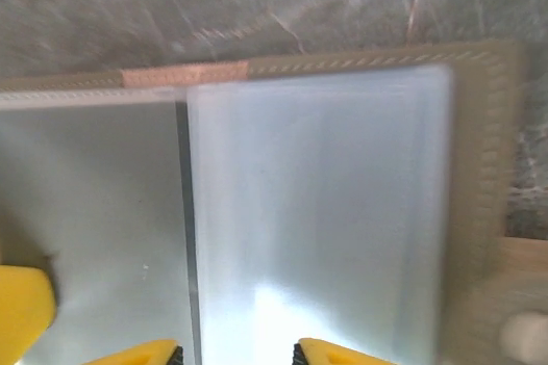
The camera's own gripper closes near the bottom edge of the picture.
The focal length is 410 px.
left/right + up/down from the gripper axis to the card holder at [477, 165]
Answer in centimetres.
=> Move the gripper 5.3 cm to the right and 4.1 cm up.
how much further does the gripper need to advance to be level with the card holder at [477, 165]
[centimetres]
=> 1.5 cm forward.
